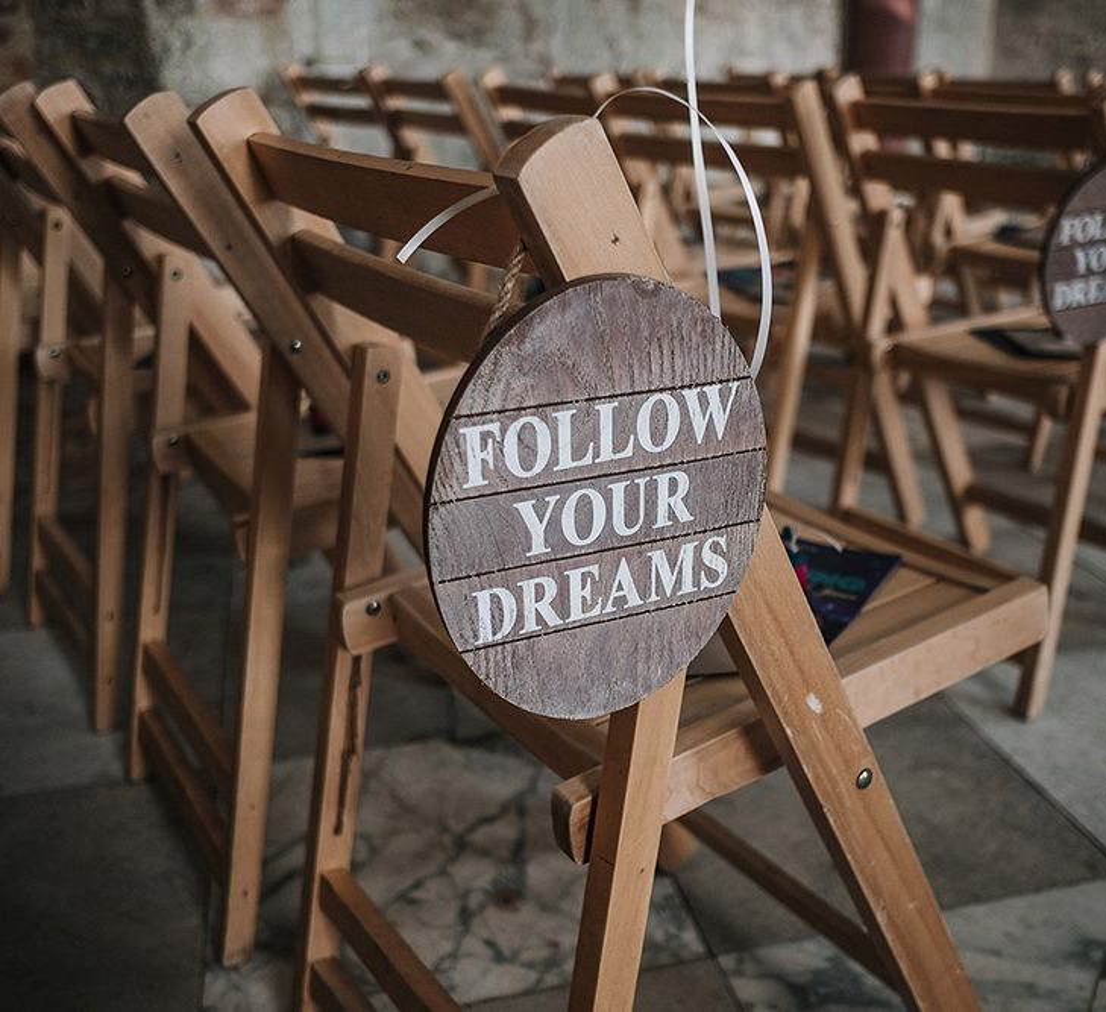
- Please, the length of the wooden folding chair @ (264, 537)?
- 0.73 m
- Report the longest visible dimension of the chair seat @ (716, 706).
- 0.40 m
- Check which of the wooden folding chair @ (264, 537) and the chair seat @ (716, 706) is farther from the camera.
- the wooden folding chair
